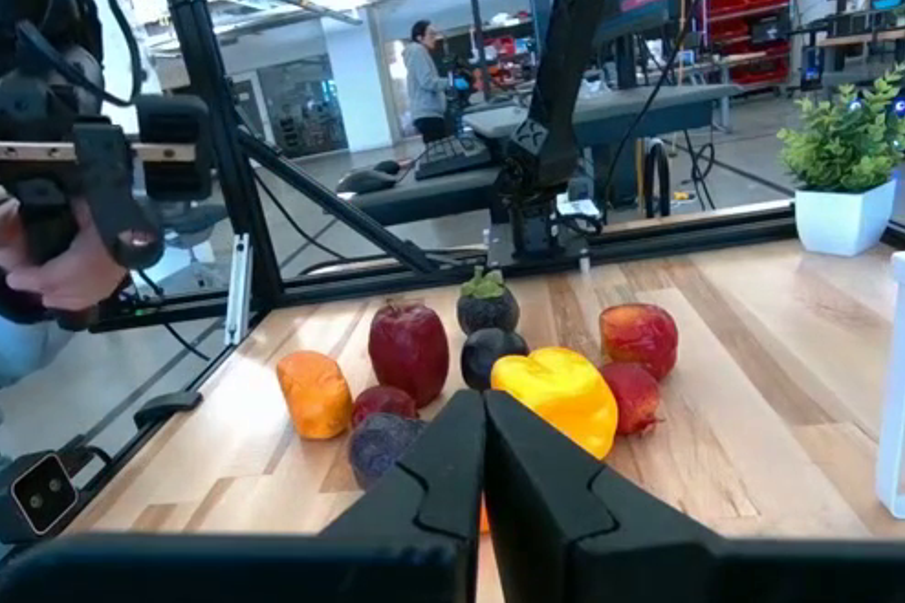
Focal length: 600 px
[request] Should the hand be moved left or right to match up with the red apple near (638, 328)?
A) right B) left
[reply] A) right
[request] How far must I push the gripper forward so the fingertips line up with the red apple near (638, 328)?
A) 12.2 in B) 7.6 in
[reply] A) 12.2 in
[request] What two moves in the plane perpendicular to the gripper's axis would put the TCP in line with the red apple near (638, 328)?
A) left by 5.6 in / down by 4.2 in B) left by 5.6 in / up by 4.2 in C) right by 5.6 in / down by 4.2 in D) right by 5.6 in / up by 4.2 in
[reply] C) right by 5.6 in / down by 4.2 in
